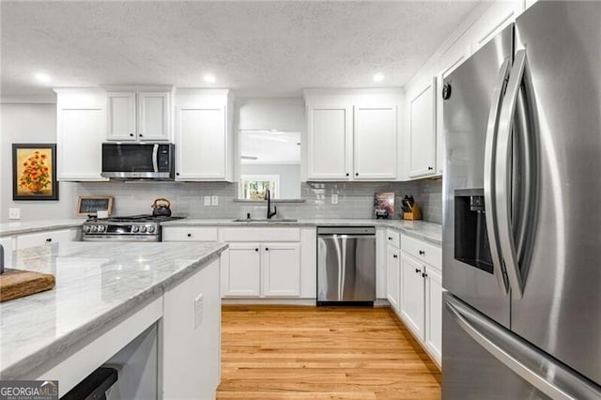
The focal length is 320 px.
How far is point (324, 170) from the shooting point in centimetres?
358

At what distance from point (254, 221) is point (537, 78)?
3037 mm

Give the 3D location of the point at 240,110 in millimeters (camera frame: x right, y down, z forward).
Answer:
(-728, -1095, 3914)

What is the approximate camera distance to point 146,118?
346 centimetres

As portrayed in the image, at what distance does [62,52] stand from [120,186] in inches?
63.8

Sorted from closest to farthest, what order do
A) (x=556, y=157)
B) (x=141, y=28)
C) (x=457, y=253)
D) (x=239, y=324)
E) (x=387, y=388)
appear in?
(x=556, y=157), (x=457, y=253), (x=387, y=388), (x=141, y=28), (x=239, y=324)

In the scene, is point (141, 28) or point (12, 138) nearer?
point (141, 28)

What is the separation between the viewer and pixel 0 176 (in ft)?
12.7

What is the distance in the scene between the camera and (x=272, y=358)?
7.41 ft

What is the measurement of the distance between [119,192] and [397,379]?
3592mm

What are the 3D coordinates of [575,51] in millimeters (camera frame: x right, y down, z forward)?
(641, -347, 748)

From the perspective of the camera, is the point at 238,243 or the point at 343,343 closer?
the point at 343,343

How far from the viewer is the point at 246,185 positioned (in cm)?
398

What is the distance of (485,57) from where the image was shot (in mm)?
1087

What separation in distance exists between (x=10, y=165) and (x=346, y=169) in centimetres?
400

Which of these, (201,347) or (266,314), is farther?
(266,314)

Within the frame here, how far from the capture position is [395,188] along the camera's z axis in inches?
151

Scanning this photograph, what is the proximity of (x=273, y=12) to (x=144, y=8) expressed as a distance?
84 centimetres

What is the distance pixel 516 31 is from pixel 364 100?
2664 millimetres

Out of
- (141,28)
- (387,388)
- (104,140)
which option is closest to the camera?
(387,388)

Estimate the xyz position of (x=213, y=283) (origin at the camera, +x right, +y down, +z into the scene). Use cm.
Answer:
(-43, 41, 157)

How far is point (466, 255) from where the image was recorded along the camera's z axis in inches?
49.4

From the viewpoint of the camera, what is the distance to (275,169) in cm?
367
